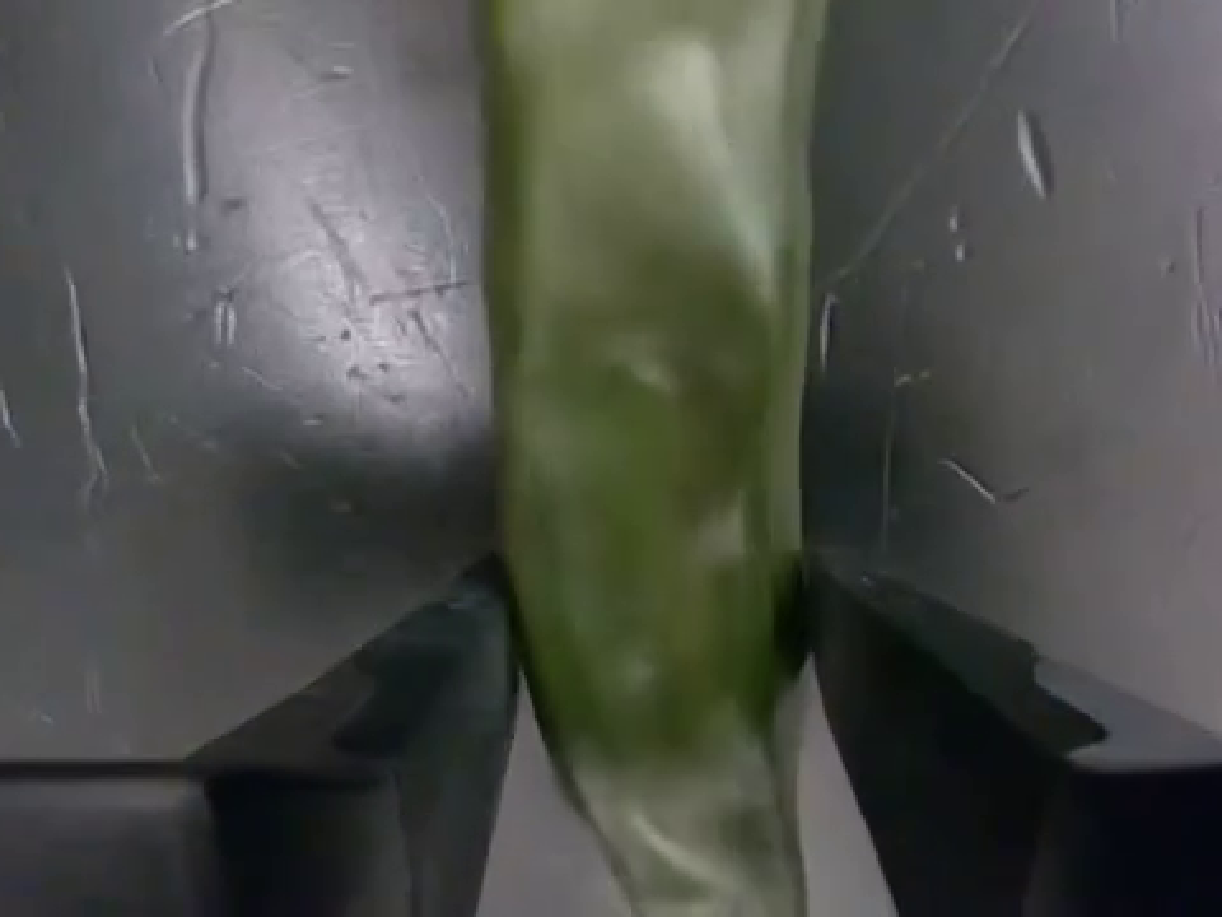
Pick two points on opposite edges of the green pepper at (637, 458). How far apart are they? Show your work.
True span ~ 3.7 cm
Opposite edges: (502, 458), (798, 458)
Span in pixels = 798 - 502 = 296 px
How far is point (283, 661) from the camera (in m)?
0.13
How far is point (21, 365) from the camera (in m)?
0.12
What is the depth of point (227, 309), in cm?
11.7
